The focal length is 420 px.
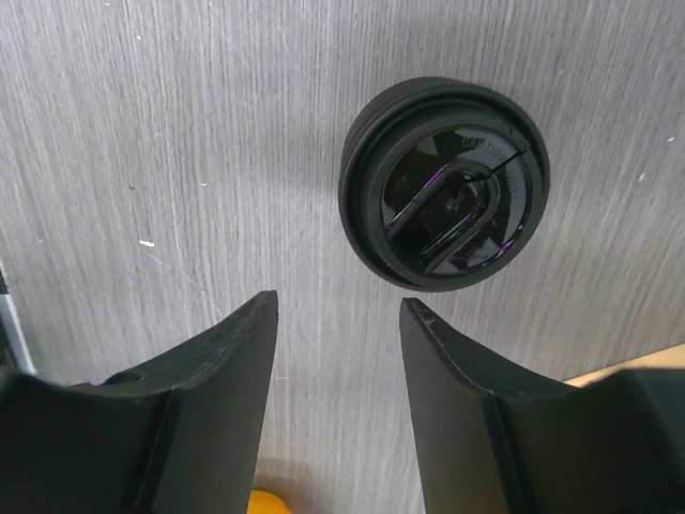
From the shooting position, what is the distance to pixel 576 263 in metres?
0.25

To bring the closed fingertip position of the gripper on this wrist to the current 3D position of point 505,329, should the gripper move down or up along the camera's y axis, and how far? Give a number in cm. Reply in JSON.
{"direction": "down", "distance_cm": 2.9}

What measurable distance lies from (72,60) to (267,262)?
14.2cm

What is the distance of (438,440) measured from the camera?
8.9 centimetres

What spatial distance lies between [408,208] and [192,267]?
0.15 metres

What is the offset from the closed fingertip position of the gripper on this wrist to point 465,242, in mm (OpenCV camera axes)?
(52, -24, 22)

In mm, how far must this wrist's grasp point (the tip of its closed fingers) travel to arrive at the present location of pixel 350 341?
132

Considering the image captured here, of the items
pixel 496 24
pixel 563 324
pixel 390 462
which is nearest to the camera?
pixel 496 24

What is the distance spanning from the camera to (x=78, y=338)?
0.926 feet

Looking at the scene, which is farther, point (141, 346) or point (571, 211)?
point (141, 346)

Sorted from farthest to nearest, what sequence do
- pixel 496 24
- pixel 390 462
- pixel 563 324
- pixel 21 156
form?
pixel 390 462, pixel 563 324, pixel 21 156, pixel 496 24

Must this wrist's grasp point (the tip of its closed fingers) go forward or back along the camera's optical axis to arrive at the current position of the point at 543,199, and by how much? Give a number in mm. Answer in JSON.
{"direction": "forward", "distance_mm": 23}

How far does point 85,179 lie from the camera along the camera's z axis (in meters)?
0.23

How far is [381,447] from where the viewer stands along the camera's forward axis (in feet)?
1.05

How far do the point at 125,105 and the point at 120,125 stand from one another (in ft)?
0.04

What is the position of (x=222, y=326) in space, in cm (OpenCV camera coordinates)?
(-3.2, 1.8, 10.9)

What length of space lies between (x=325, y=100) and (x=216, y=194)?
7.9 cm

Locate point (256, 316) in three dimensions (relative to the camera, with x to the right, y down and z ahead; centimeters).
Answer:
(-2.5, 1.7, 11.8)

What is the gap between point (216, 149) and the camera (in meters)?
0.22

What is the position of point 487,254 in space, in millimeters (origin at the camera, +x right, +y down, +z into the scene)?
(60, -1, 174)

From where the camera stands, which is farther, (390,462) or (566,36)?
(390,462)

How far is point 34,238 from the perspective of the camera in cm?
24.9

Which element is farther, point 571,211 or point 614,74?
point 571,211

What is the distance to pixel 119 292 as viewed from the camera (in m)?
0.27

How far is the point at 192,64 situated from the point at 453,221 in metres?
0.15

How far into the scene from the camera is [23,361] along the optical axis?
0.958ft
